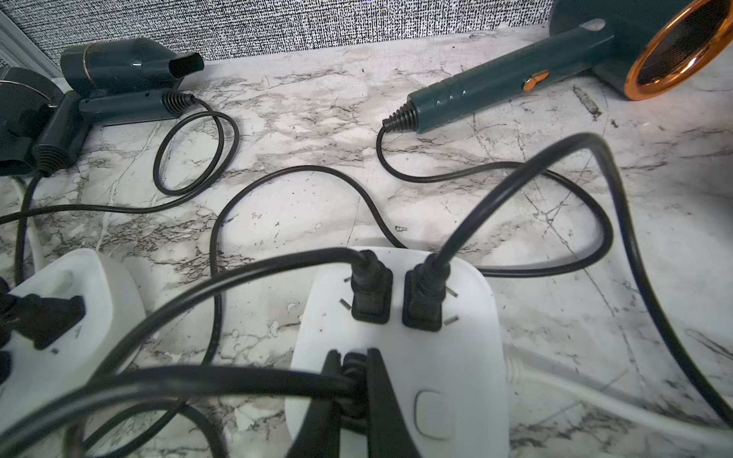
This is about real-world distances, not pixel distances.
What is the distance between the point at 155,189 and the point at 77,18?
1.106ft

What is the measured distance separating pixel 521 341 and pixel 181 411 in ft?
0.58

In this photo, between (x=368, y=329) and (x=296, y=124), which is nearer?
(x=368, y=329)

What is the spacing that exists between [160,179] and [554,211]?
0.31 metres

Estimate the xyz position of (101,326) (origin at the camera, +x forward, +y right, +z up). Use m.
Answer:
(0.139, -0.139, -0.053)

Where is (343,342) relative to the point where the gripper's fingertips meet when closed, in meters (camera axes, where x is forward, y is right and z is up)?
(0.011, -0.006, 0.004)

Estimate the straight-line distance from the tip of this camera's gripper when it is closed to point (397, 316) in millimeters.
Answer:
25

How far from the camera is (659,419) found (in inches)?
4.25

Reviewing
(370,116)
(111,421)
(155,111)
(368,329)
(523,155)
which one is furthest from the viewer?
(155,111)

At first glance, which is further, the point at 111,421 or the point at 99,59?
the point at 99,59

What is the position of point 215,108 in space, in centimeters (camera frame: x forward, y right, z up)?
(28.0, -15.5, 11.6)

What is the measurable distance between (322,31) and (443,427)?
1.300 ft

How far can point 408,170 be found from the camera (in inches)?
7.75

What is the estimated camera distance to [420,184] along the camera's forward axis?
0.619 feet

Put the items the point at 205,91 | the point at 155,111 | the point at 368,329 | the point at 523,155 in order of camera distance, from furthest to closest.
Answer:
the point at 205,91 > the point at 155,111 > the point at 523,155 > the point at 368,329

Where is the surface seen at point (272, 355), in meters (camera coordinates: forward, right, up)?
(0.144, -0.047, -0.070)

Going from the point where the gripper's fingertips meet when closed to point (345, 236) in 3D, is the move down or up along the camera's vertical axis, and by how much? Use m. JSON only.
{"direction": "up", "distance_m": 0.042}

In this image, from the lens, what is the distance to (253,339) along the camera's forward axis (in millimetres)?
150

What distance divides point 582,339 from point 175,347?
8.75 inches

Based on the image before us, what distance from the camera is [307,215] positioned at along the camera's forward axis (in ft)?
0.62

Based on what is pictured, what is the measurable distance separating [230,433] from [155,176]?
0.21 metres

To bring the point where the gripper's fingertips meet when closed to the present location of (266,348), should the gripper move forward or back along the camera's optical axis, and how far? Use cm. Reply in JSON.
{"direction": "forward", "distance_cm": 5.1}

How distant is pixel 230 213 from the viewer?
7.90 inches

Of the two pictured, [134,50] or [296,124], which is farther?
[134,50]

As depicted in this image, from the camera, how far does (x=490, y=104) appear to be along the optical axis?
0.20 metres

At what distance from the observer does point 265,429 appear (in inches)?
4.95

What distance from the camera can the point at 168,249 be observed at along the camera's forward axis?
19.1 cm
